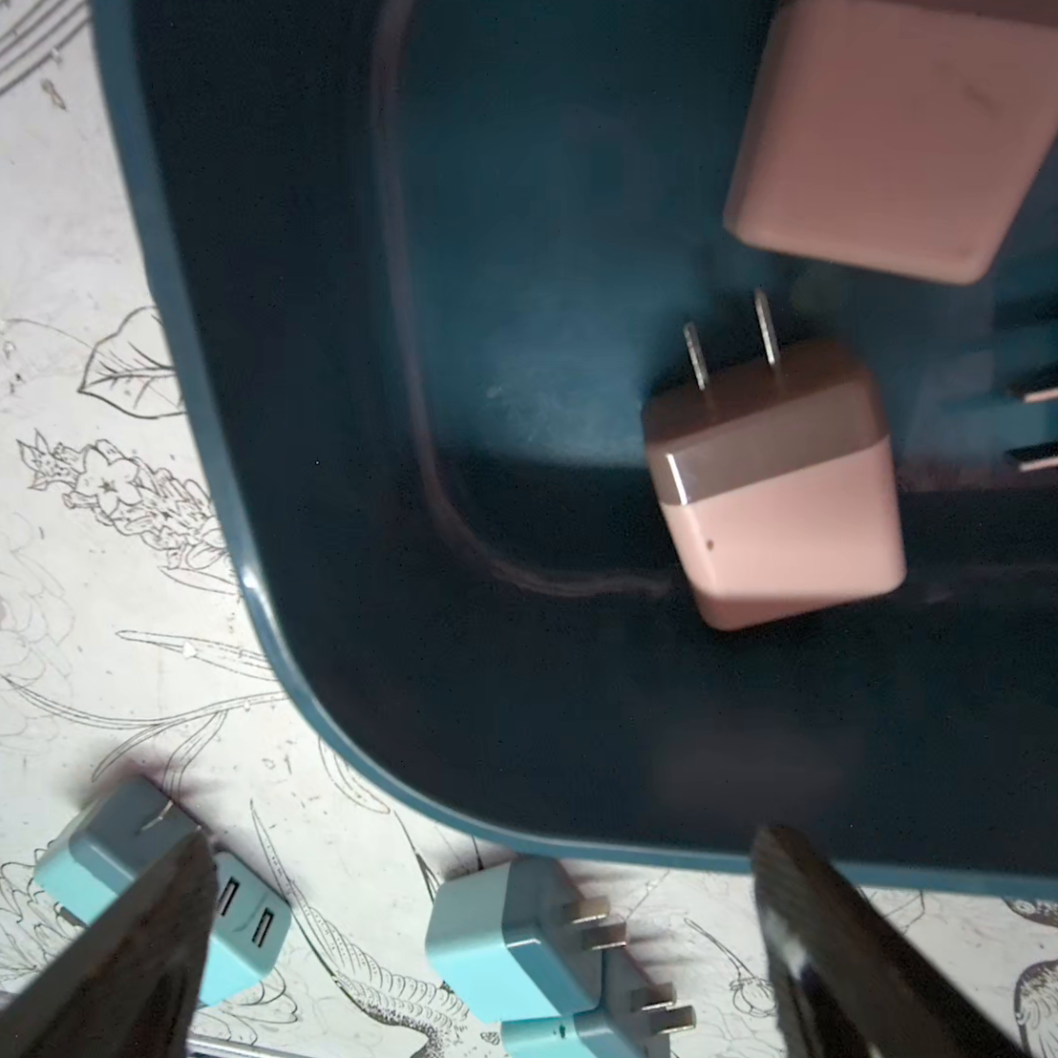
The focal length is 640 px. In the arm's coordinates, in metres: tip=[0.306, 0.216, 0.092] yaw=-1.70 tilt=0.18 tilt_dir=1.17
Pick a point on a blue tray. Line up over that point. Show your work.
Blue tray: at (426, 141)
Going straight down, the gripper lands at: (540, 597)
Offset right in the image ~ -0.028 m
Offset up in the image ~ 0.095 m
Image right, in the arm's axes = (cos(yaw), sin(yaw)) = (cos(-1.70), sin(-1.70)) = (-0.129, -0.992)
Image up, in the arm's axes = (-sin(yaw), cos(yaw)) = (0.992, -0.129)
Move = offset right * image right + offset up * image up = -0.028 * (-0.129, -0.992) + 0.095 * (0.992, -0.129) = (0.098, 0.016) m
Target = tip + move = (0.306, 0.216) + (0.098, 0.016) = (0.404, 0.232) m
Length of the move = sqrt(0.098**2 + 0.016**2) = 0.099 m
Lined up to begin with (within 0.02 m)? 0.099 >= 0.02, so no
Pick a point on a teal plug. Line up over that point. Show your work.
Teal plug: at (133, 826)
Going straight down, the gripper lands at: (540, 597)
Offset right in the image ~ -0.134 m
Offset up in the image ~ -0.098 m
Image right, in the arm's axes = (cos(yaw), sin(yaw)) = (cos(-1.70), sin(-1.70)) = (-0.129, -0.992)
Image up, in the arm's axes = (-sin(yaw), cos(yaw)) = (0.992, -0.129)
Move = offset right * image right + offset up * image up = -0.134 * (-0.129, -0.992) + (-0.098) * (0.992, -0.129) = (-0.080, 0.146) m
Target = tip + move = (0.306, 0.216) + (-0.080, 0.146) = (0.226, 0.362) m
Length of the move = sqrt((-0.080)**2 + 0.146**2) = 0.166 m
Lined up to begin with (within 0.02 m)? 0.166 >= 0.02, so no
